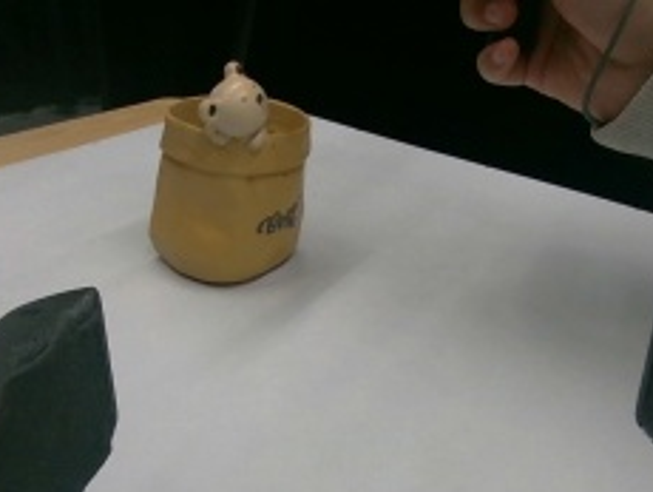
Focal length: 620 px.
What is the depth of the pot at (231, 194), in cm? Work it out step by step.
True size ≈ 7.3 cm
Opposite edges: (156, 184), (301, 196)
Size in pixels = √((301 - 156)² + (196 - 184)²) = 145 px
Distance = focal length · true size / size in pixels = 620 · 7.3 / 145 = 31.2 cm
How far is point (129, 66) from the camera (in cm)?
135.3
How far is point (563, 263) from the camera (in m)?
0.405
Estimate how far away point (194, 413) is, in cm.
24.6
